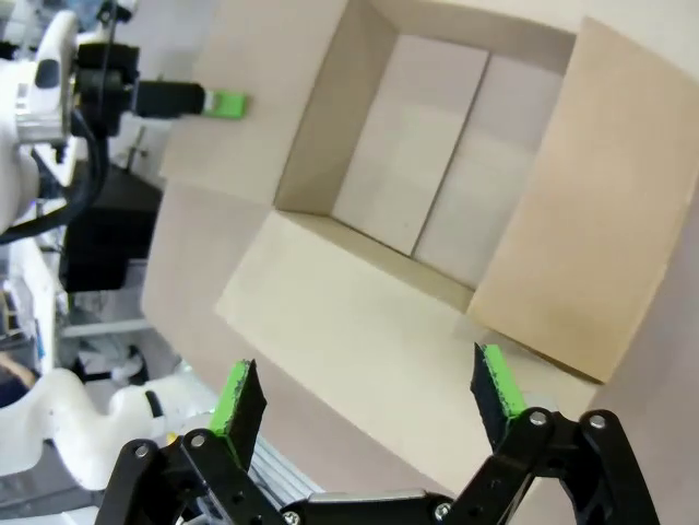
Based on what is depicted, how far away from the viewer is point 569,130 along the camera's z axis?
234 millimetres

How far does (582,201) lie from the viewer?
0.773ft

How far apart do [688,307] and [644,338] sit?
55mm

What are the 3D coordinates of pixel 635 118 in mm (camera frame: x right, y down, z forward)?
(195, -103, 208)

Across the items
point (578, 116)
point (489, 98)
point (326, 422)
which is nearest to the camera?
point (578, 116)

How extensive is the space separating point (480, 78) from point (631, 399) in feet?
1.187

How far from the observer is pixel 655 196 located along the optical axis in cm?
20.9

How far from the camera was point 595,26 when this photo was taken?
0.210 metres

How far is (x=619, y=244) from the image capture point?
22.6 centimetres

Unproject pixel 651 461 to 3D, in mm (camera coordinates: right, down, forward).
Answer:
(307, 194, 287)

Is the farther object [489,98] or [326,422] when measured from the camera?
[326,422]

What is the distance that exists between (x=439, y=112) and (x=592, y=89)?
192 millimetres

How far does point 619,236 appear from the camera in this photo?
8.87 inches

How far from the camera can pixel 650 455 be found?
0.288m

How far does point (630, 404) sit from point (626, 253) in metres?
0.191

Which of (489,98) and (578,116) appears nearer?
(578,116)

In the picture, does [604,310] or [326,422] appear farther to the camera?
[326,422]

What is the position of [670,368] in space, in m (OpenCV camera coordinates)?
(0.308, 0.094, 0.285)

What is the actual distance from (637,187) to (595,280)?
0.071m

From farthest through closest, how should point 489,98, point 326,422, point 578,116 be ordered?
point 326,422, point 489,98, point 578,116

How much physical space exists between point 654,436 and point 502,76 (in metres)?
0.399

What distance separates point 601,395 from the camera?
330mm

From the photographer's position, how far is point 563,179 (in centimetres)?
24.1
